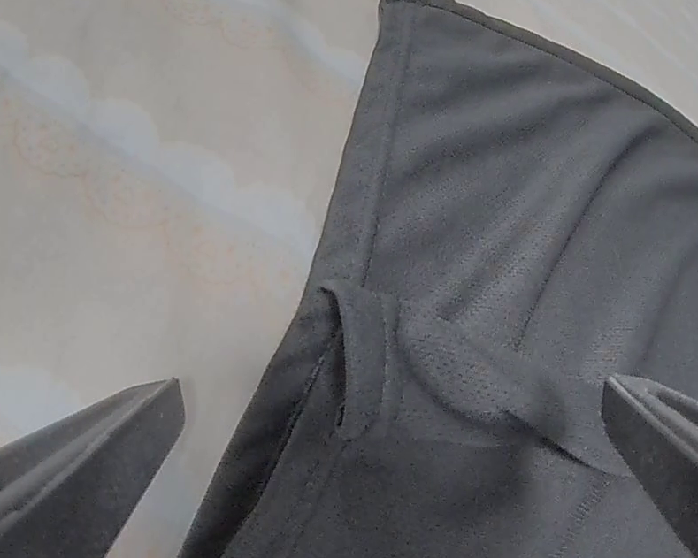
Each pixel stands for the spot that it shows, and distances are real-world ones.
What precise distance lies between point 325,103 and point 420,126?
3.7 centimetres

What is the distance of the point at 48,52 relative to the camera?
0.13m

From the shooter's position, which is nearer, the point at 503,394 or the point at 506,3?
the point at 503,394

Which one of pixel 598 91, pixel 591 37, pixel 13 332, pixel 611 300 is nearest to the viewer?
pixel 13 332

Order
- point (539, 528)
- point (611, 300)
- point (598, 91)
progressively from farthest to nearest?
point (598, 91) → point (611, 300) → point (539, 528)

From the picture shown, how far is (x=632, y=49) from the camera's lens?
0.895 ft

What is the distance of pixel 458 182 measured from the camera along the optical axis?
0.532 ft

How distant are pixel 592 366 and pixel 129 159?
0.559 feet

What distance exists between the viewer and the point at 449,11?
0.20 meters

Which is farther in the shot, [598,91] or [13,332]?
[598,91]

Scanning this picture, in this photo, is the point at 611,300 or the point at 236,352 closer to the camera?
the point at 236,352

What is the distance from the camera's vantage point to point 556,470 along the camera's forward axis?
137mm

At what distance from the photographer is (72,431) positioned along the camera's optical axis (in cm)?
7.4

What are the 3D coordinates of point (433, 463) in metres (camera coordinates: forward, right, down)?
(0.127, 0.023, 0.052)

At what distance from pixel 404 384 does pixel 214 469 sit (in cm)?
5.5

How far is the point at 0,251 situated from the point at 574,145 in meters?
0.23

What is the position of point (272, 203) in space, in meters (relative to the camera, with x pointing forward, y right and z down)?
(0.139, -0.024, -0.022)

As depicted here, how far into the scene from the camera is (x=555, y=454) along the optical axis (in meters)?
0.14

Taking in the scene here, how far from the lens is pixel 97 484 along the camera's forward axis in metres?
0.07

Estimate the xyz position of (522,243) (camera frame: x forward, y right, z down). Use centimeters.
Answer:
(16.3, 6.4, -1.1)

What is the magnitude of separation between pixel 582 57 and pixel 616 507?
0.752 feet

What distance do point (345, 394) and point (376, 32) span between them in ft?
0.49

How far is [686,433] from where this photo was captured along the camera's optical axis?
0.228ft
